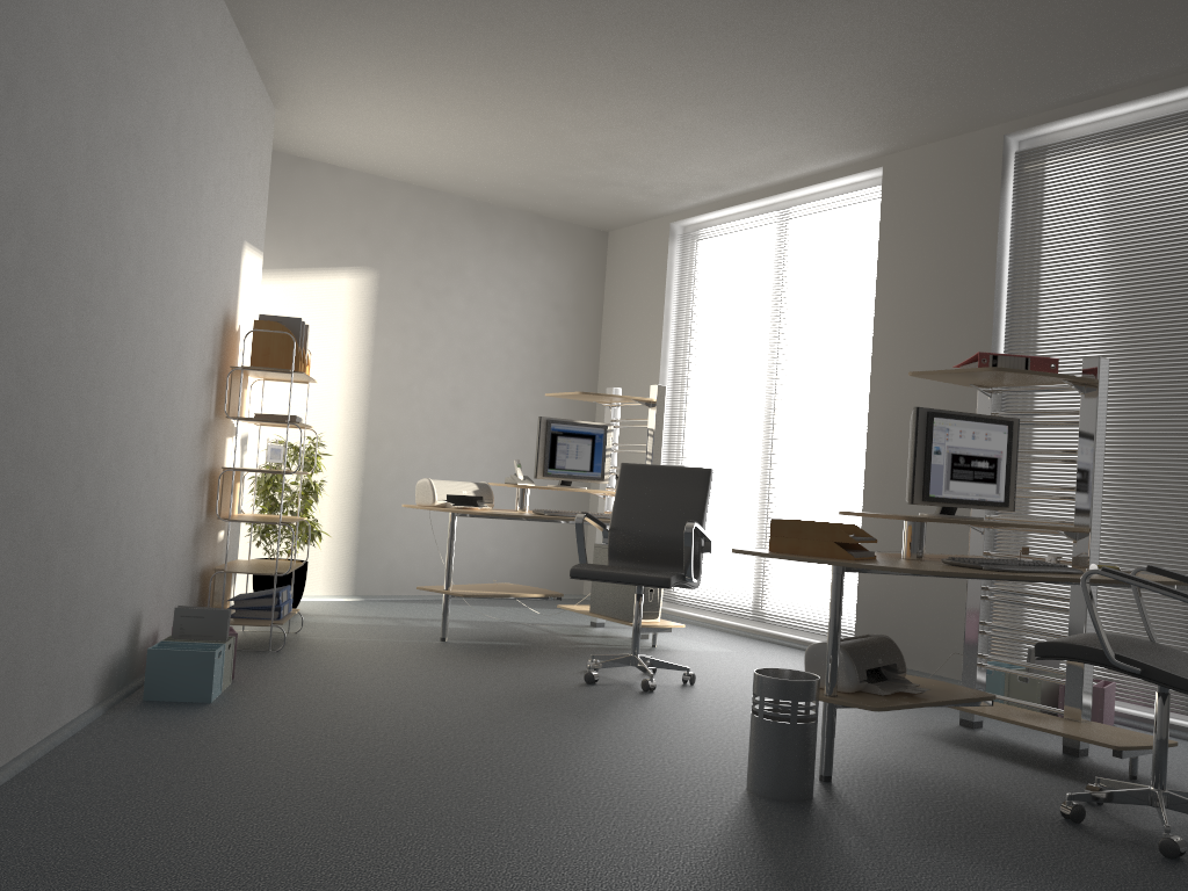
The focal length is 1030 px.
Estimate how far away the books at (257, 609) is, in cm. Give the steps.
Edge pixels: (231, 607), (291, 609)
True size ~ 30.9 cm
Apparent size = sqrt((291 - 231)**2 + (609 - 607)**2) = 60 px
Depth = focal length * true size / apparent size = 1030 * 30.9 / 60 = 530.5 cm
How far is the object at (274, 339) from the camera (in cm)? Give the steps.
Edge pixels: (276, 316), (276, 369)
True size ~ 27.7 cm
Apparent size = 369 - 316 = 53 px
Depth = focal length * true size / apparent size = 1030 * 27.7 / 53 = 538.3 cm
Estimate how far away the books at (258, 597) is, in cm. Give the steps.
Edge pixels: (231, 602), (292, 595)
True size ~ 31.5 cm
Apparent size = sqrt((292 - 231)**2 + (602 - 595)**2) = 61 px
Depth = focal length * true size / apparent size = 1030 * 31.5 / 61 = 531.9 cm
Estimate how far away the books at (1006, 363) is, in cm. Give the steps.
Edge pixels: (957, 363), (1058, 369)
True size ~ 40.7 cm
Apparent size = sqrt((1058 - 957)**2 + (369 - 363)**2) = 101 px
Depth = focal length * true size / apparent size = 1030 * 40.7 / 101 = 415.1 cm
